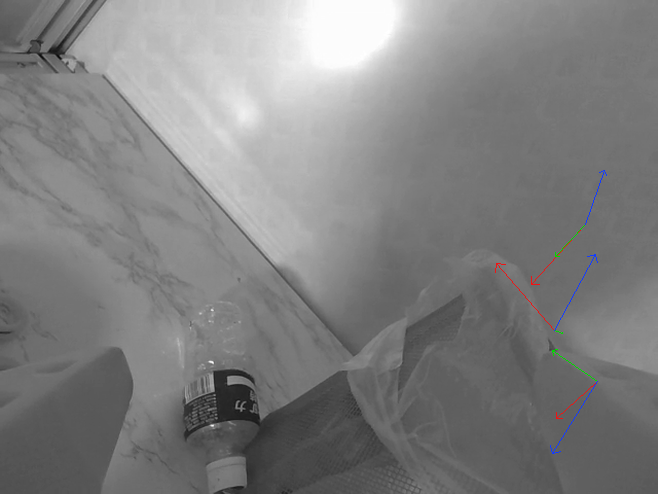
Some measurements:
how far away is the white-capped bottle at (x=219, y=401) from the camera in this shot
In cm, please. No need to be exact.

33 centimetres

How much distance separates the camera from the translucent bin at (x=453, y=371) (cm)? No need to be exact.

23 centimetres

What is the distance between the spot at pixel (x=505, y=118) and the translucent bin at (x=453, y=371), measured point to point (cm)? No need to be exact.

39 centimetres

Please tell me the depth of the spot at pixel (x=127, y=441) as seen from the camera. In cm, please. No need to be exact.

31 centimetres

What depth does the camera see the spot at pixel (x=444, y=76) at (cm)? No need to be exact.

49 centimetres

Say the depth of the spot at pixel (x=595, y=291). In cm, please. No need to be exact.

58 centimetres

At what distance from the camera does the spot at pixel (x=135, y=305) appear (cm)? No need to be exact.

38 centimetres

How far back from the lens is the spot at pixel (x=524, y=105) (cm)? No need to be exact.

49 centimetres

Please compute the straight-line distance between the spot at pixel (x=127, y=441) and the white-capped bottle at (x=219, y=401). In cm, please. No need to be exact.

7 centimetres

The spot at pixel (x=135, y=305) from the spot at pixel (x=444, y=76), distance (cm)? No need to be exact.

44 centimetres

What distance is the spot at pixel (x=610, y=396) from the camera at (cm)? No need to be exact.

7 centimetres

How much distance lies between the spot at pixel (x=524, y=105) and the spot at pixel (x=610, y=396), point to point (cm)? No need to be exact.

51 centimetres

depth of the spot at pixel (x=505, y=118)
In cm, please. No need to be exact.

50 centimetres

